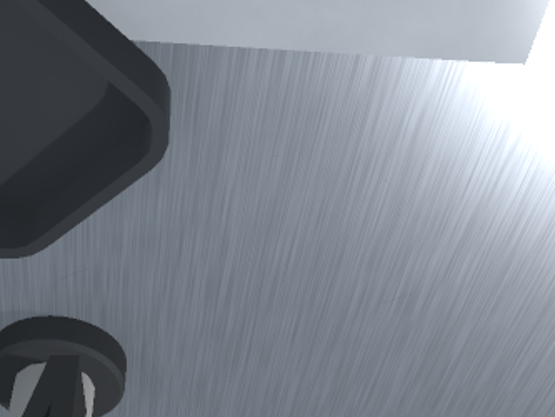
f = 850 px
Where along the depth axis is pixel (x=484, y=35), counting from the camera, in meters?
0.399 m
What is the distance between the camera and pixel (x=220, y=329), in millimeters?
531 mm
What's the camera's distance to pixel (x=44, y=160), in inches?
16.8 in
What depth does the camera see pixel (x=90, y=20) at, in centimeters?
36.6 cm
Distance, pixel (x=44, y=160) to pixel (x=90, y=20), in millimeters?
92 mm
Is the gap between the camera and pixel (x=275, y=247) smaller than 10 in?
nope
